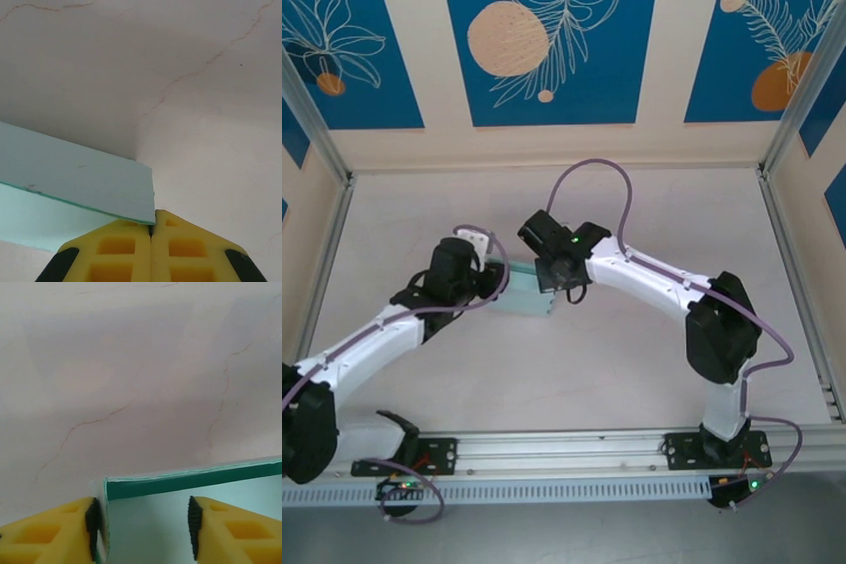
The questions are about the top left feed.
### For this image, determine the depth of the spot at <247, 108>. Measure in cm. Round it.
20 centimeters

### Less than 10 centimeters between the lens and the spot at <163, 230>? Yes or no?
Yes

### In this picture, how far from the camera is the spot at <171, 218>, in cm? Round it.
8 centimeters

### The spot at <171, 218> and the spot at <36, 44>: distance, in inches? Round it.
8 inches

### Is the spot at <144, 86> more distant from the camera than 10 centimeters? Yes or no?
Yes

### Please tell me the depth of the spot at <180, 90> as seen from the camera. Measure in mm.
205 millimeters

